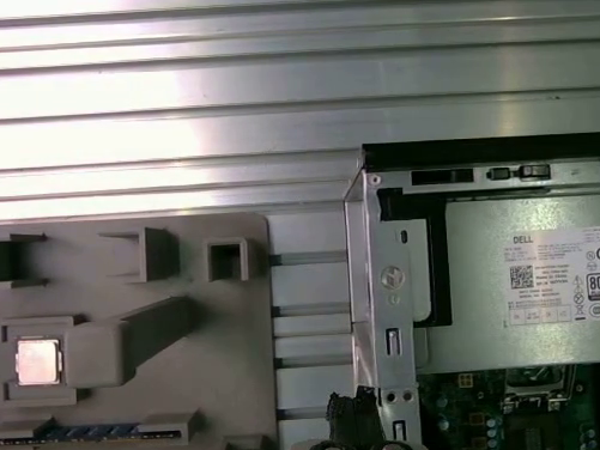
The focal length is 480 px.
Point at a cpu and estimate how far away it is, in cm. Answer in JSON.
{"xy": [40, 359], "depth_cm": 34.6}
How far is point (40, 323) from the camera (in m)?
0.35
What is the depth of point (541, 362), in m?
0.21
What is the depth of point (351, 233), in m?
0.36
